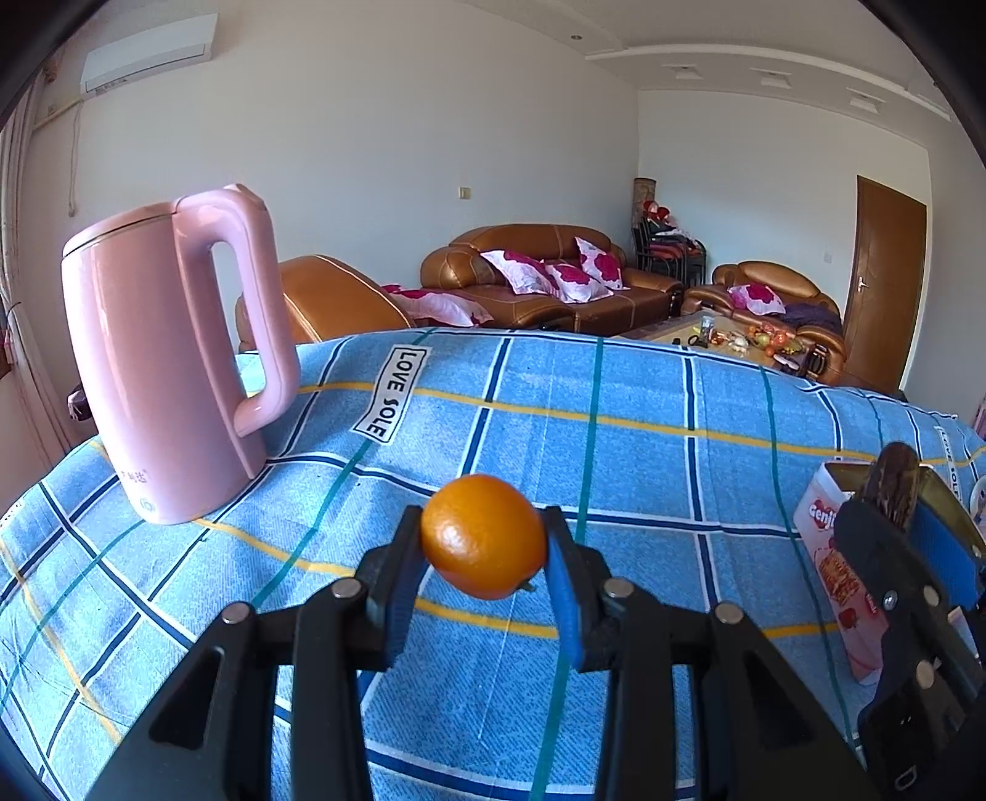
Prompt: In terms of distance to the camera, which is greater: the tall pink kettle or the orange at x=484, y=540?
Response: The tall pink kettle.

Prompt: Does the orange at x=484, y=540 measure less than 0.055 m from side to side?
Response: Yes.

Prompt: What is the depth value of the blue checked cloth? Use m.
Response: Around 0.242 m.

